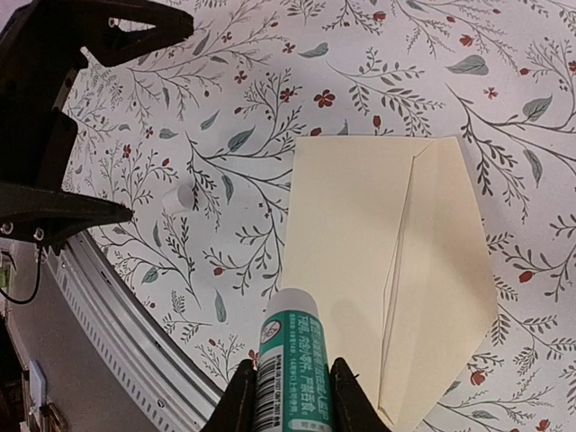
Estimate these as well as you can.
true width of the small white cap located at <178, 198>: 2 cm
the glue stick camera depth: 7 cm
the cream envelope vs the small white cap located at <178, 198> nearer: the cream envelope
